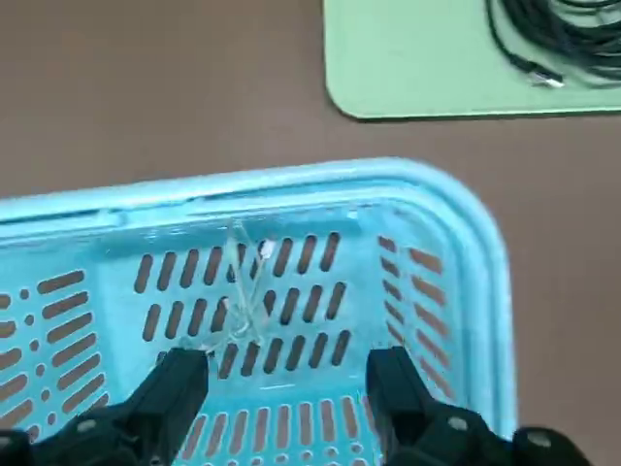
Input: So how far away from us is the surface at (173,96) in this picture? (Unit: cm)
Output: Roughly 32.9 cm from the viewpoint.
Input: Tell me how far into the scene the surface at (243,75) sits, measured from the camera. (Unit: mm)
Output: The surface at (243,75) sits about 329 mm away.
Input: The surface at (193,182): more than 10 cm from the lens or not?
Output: yes
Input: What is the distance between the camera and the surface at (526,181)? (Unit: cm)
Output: I'd say 34.6 cm.
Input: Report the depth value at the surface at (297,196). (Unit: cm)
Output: Somewhere near 16.6 cm.
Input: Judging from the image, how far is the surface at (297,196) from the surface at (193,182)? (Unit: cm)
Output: Close to 4.6 cm.
